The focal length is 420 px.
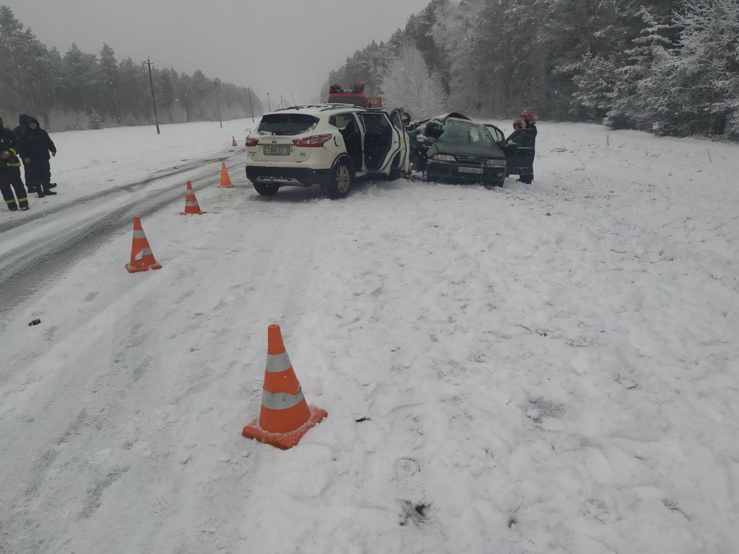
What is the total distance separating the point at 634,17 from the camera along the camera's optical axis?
2683 centimetres

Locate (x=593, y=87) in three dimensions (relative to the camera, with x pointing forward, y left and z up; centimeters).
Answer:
(2777, -1471, 1244)

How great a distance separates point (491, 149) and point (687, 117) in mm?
14407

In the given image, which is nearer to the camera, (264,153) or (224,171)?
(264,153)

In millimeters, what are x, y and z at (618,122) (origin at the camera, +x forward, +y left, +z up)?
(24609, -14480, 8977)

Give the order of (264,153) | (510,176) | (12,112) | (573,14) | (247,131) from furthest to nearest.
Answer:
1. (12,112)
2. (247,131)
3. (573,14)
4. (510,176)
5. (264,153)

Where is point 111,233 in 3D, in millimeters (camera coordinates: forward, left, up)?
(6973, 4245, 718)

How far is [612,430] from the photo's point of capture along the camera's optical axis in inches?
110

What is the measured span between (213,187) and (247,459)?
9618 mm

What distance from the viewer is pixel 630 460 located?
8.42ft

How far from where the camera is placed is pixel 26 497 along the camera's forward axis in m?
2.32

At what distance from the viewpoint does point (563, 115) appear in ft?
111

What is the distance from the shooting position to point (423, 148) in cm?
1169

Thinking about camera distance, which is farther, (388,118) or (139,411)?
(388,118)

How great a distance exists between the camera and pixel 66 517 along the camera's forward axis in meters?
2.21

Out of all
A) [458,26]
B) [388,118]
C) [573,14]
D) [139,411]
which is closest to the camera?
[139,411]

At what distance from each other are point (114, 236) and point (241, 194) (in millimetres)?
3551

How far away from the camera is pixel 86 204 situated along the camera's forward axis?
9.37 metres

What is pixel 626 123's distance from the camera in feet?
79.7

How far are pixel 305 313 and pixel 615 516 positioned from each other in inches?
118

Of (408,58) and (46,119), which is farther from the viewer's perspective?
(46,119)

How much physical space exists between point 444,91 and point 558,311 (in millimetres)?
53549

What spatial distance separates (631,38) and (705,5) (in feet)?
41.2
